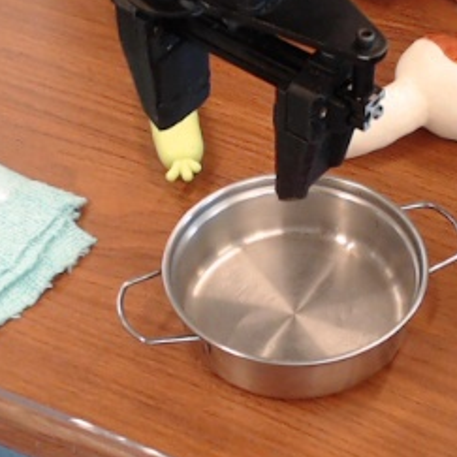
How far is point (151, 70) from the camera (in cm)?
36.4
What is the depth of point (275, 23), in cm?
31.9
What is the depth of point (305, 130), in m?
0.331
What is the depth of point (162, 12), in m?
0.355
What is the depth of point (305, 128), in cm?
33.0
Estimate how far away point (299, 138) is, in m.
0.335
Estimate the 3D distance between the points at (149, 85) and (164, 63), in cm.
0.9
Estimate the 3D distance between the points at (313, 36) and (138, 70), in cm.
7.8
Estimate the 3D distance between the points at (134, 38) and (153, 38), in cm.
0.6
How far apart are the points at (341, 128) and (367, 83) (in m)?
0.037
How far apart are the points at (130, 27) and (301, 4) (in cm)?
6.2
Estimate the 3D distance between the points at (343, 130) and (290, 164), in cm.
2.3
